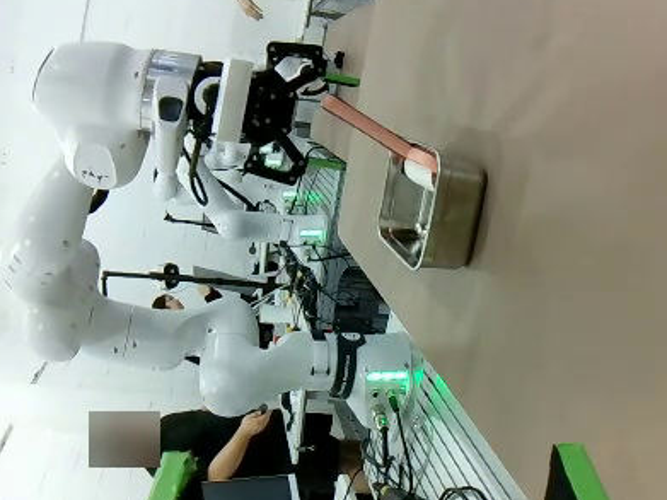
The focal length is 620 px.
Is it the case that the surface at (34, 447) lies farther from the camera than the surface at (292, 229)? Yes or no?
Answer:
yes
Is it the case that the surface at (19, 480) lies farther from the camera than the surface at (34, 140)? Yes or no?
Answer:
no
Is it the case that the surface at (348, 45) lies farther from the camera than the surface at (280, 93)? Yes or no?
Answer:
yes
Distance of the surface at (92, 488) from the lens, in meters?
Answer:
2.75 m
